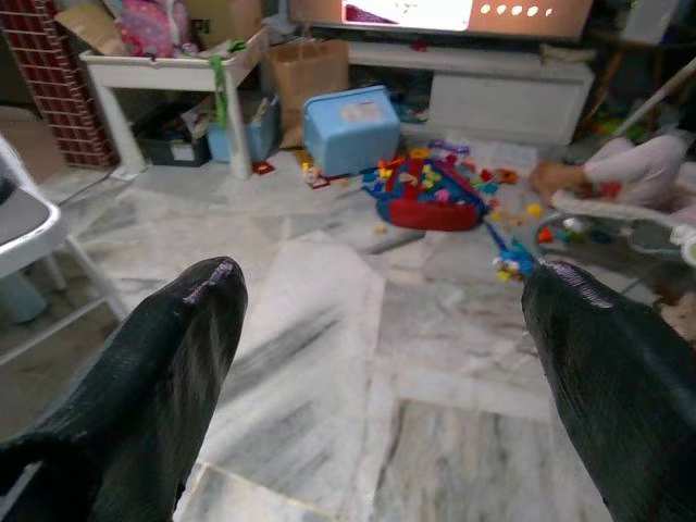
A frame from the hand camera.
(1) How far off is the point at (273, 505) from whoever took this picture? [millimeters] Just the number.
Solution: 775
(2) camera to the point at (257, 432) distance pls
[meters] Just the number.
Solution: 0.869
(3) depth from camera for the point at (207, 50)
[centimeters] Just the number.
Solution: 139.4
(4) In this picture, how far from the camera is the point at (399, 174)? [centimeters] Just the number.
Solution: 153.8
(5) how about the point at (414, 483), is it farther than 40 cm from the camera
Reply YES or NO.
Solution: YES
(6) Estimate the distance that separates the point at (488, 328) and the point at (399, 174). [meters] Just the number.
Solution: 0.679
